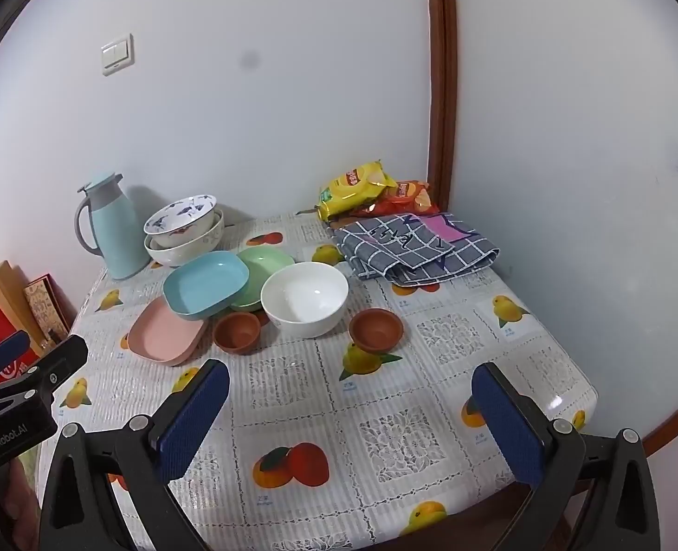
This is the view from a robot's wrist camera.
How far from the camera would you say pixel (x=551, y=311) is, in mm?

About 470 millimeters.

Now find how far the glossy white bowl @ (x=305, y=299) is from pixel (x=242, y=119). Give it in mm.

About 456 millimeters.

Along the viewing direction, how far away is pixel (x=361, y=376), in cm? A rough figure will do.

About 34 centimeters.

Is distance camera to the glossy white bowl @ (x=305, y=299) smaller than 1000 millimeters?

Yep.

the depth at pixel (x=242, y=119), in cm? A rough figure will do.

About 57 centimeters.

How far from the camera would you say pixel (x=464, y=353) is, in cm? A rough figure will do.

About 35 centimeters.

